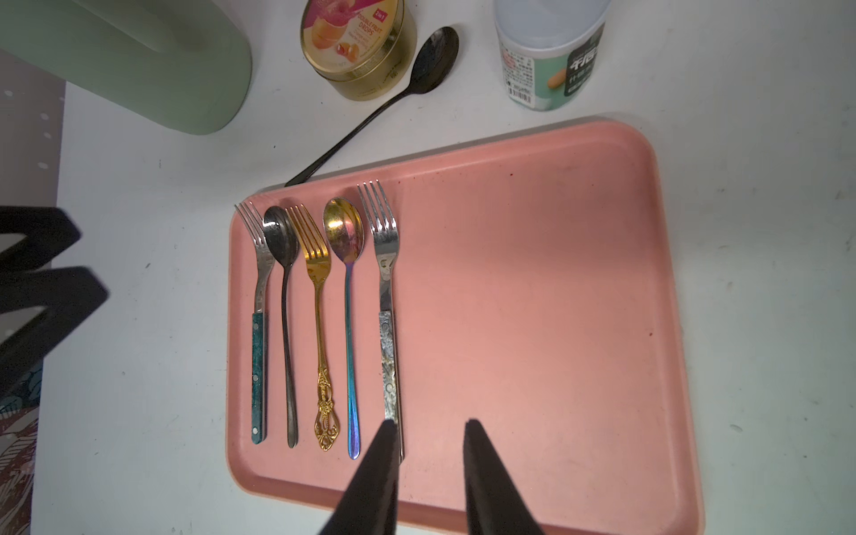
the black spoon at (438, 52) offset left or right: 0.5 cm right
the silver fork at (245, 207) offset left or right: 18.8 cm left
the gold fork at (310, 236) offset left or right: 11.4 cm left
